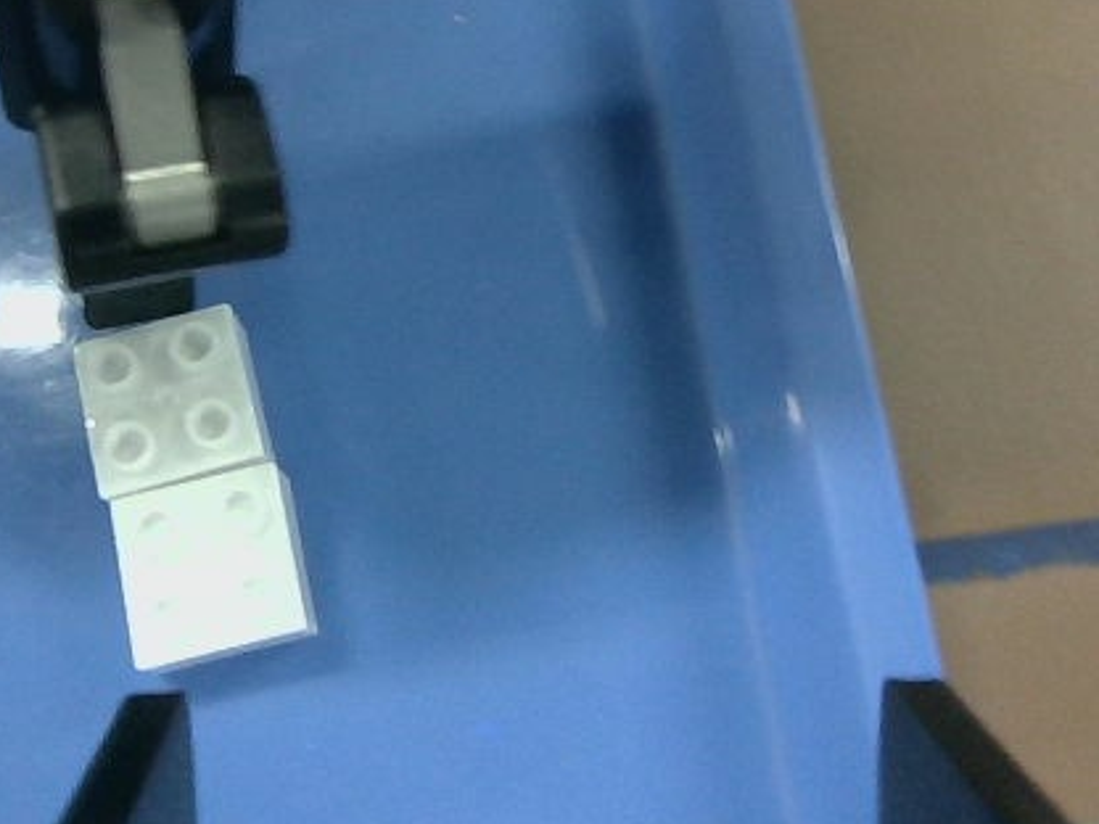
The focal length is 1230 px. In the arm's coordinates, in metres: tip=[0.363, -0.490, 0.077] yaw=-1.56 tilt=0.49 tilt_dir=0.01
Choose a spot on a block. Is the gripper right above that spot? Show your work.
Block: pixel (173, 405)
Spot straight below the gripper: (507, 736)
Error right in the image ~ -0.061 m
Error up in the image ~ 0.060 m
Image right, in the arm's axes = (cos(yaw), sin(yaw)) = (cos(-1.56), sin(-1.56)) = (0.011, -1.000)
Image up, in the arm's axes = (-sin(yaw), cos(yaw)) = (1.000, 0.011)
Move = error right * image right + error up * image up = -0.061 * (0.011, -1.000) + 0.060 * (1.000, 0.011) = (0.059, 0.062) m
Target = tip + move = (0.363, -0.490) + (0.059, 0.062) = (0.422, -0.428) m
Length of the move = sqrt(0.059**2 + 0.062**2) = 0.086 m
Lined up (within 0.02 m)? 0.086 >= 0.02, so no
